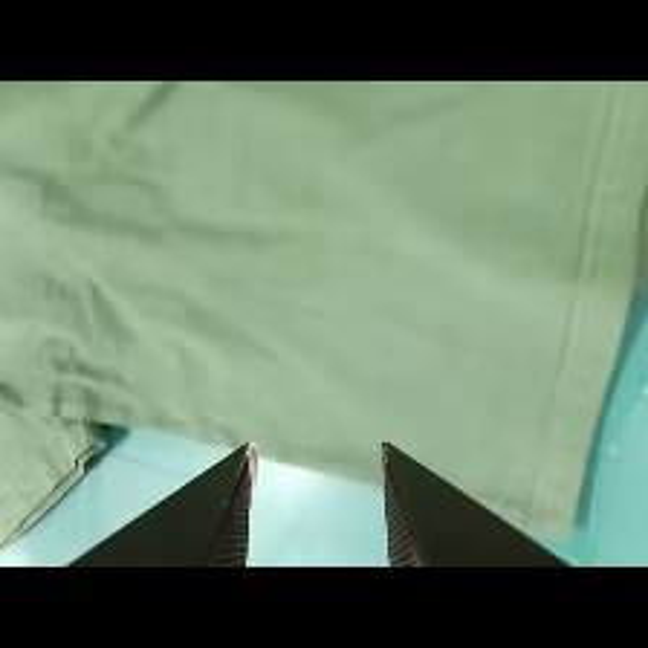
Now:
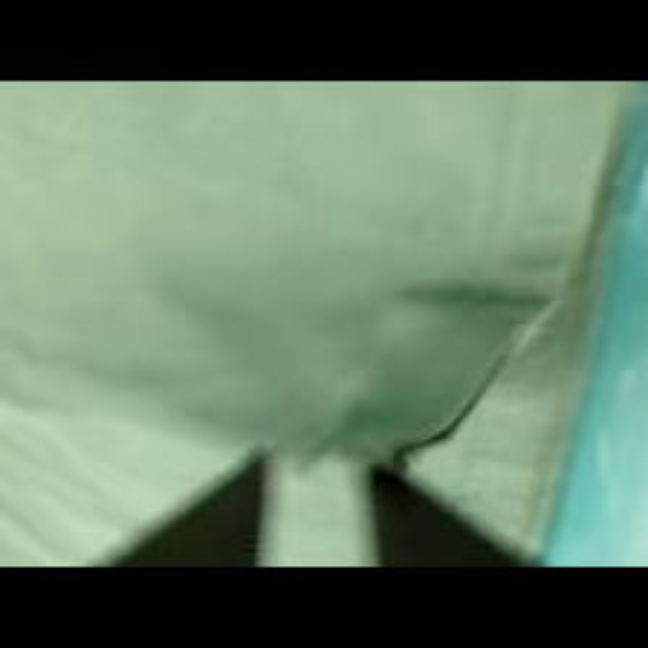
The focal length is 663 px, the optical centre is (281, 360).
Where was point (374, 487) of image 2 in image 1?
on the gripper
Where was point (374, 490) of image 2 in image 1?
on the gripper
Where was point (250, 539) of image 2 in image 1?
on the gripper
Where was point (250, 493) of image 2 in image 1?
on the gripper
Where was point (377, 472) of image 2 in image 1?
on the gripper
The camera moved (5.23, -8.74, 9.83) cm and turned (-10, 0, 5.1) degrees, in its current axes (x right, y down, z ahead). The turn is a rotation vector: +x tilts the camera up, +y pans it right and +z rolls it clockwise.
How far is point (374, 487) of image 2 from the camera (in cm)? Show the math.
In image 1: it moves with the camera, so can't triangulate
Estimated depth ≈ 13.7 cm
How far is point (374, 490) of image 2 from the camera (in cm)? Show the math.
In image 1: it moves with the camera, so can't triangulate
Estimated depth ≈ 13.6 cm
